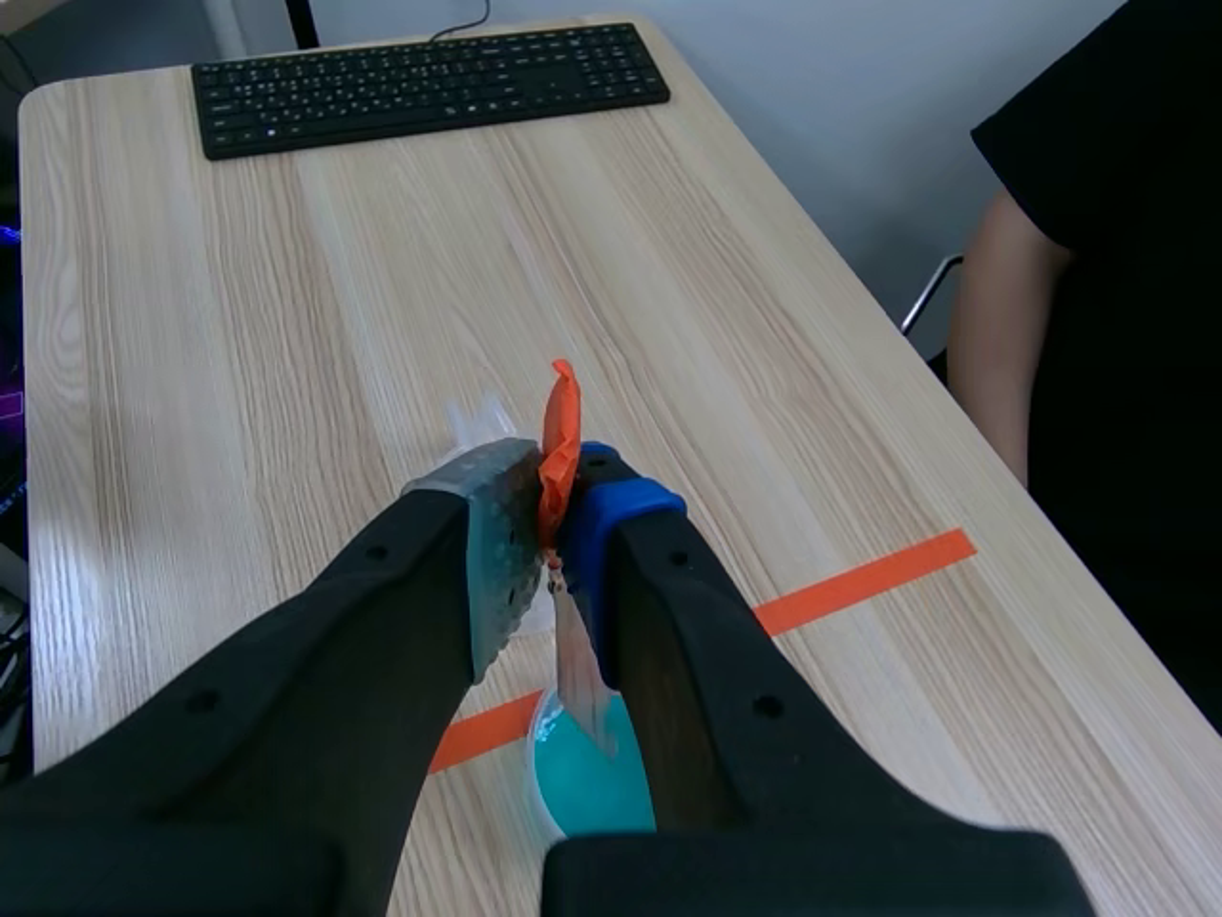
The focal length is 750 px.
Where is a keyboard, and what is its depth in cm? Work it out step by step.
Position in the image: (392, 90)
Endpoints: (196, 114), (649, 57)
Span in the image = sqrt((649 - 196)^2 + (114 - 57)^2) = 457 px
Actual span: about 41.6 cm
Depth = focal length * actual span / span in the image = 750 * 41.6 / 457 = 68.3 cm
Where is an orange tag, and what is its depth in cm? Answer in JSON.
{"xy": [554, 497], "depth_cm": 11.8}
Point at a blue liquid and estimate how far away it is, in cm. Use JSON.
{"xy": [596, 793], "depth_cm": 36.9}
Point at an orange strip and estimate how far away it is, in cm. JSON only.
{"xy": [503, 725], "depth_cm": 40.0}
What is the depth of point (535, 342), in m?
0.547
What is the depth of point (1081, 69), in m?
0.564
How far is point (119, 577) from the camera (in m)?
0.421
